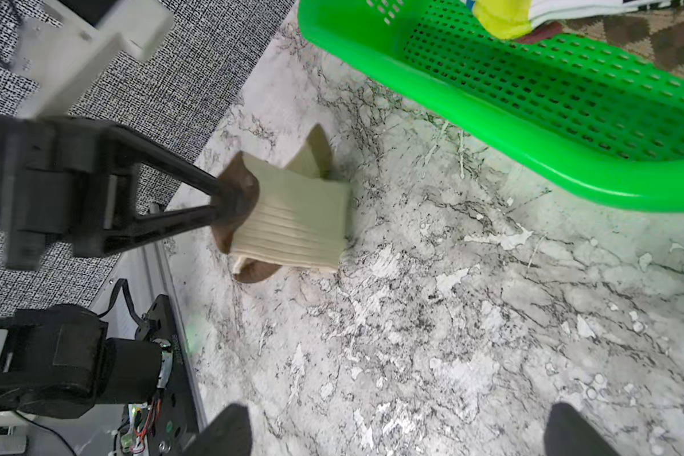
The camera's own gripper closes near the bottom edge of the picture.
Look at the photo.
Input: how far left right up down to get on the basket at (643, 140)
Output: right 144 mm, up 21 mm
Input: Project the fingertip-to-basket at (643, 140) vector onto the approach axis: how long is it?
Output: 159 mm
